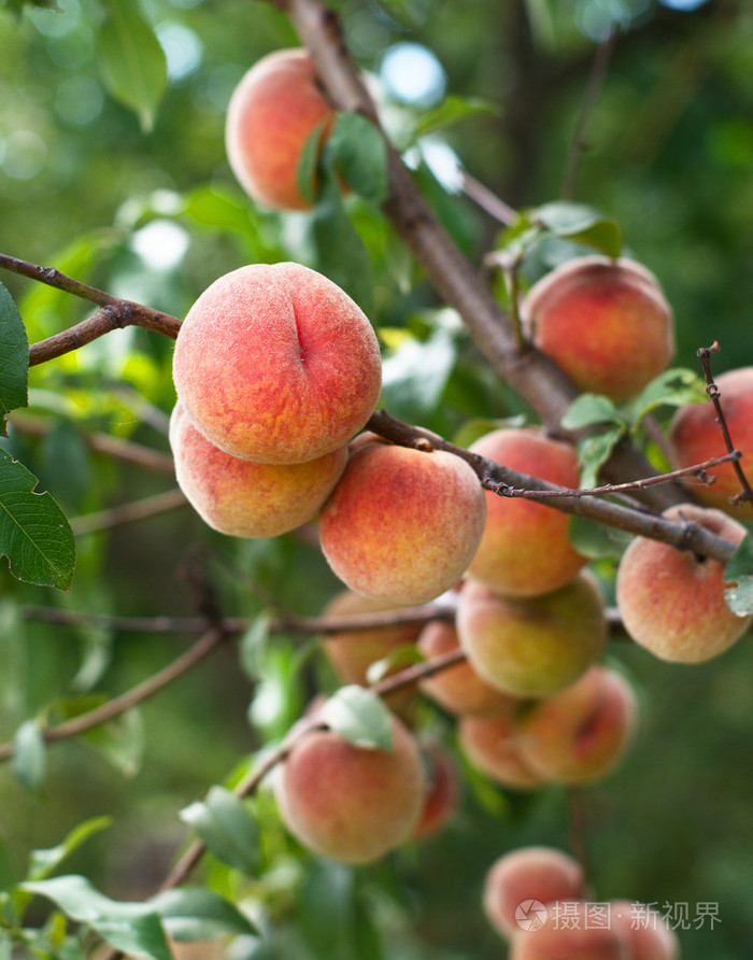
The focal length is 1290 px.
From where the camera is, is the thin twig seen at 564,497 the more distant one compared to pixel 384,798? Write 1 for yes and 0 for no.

0

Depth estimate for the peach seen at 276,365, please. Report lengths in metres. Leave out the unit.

0.417

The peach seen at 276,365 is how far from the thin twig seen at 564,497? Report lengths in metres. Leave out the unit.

0.111

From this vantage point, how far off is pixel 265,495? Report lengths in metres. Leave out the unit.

0.452

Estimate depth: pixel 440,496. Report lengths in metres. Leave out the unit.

0.457

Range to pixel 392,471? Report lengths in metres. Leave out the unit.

0.463

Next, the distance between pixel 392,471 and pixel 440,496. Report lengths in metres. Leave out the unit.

0.020

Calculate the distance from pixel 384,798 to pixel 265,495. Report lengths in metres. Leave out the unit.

0.257

